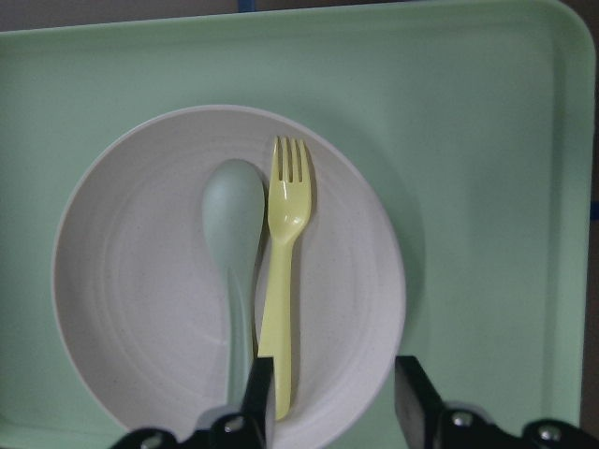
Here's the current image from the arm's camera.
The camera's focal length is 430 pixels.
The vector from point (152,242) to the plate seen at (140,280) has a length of 24 mm.
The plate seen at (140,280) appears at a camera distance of 263 mm.
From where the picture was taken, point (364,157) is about 245 mm away.
